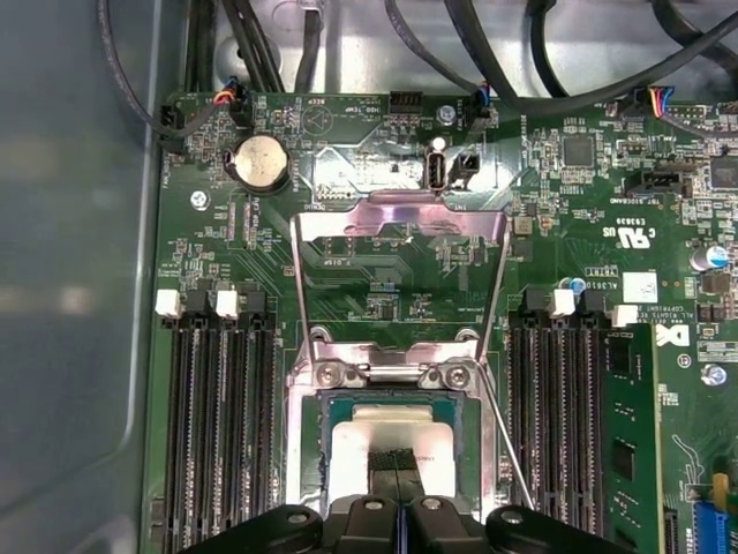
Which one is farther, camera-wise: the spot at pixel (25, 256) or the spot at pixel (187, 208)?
spot at pixel (187, 208)
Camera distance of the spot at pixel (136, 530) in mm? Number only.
164
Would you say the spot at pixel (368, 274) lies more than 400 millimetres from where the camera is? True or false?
false
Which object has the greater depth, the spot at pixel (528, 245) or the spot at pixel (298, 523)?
spot at pixel (528, 245)
